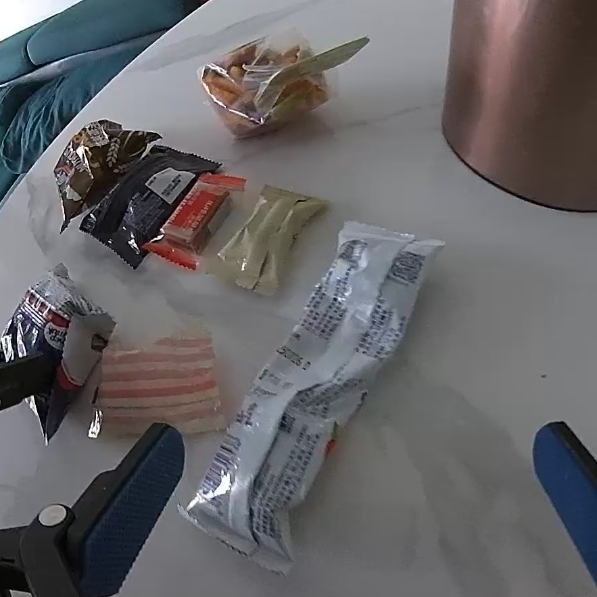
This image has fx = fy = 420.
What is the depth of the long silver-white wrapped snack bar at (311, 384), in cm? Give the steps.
True size ~ 4.2 cm
Edge pixels: (266, 363), (359, 408)
Size in pixels = sqrt((359 - 266)**2 + (408 - 363)**2) = 103 px
Distance = focal length * true size / size in pixels = 420 * 4.2 / 103 = 17.1 cm
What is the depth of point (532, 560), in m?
0.129
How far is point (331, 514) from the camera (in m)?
0.146
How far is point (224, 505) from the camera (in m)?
0.132
